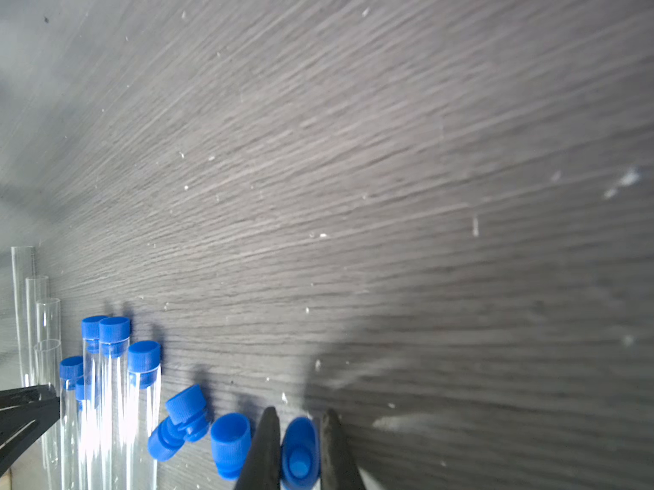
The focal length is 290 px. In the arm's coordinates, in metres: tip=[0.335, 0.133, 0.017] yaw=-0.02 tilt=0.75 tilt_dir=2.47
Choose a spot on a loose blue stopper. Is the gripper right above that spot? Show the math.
Loose blue stopper: at (300, 456)
Where the gripper would land: (312, 421)
Offset right in the picture ≈ 0.007 m, ignoring height (the point only appears left of the landing spot because of the viewpoint)
Offset up in the picture ≈ 0.000 m
Picture right, in the arm's axes = (cos(yaw), sin(yaw)) = (cos(-0.02), sin(-0.02)) = (1.000, -0.020)
Picture up, in the arm's axes = (-sin(yaw), cos(yaw)) = (0.020, 1.000)
Move = offset right × picture right + offset up × picture up = 0.007 × (1.000, -0.020) + 0.000 × (0.020, 1.000) = (0.007, 0.000) m
New position = tip + move = (0.335, 0.133) + (0.007, 0.000) = (0.342, 0.133) m
Length of the move = √(0.007² + 0.000²) = 0.007 m
Lined up (within 0.02 m)? 0.007 < 0.02, so yes
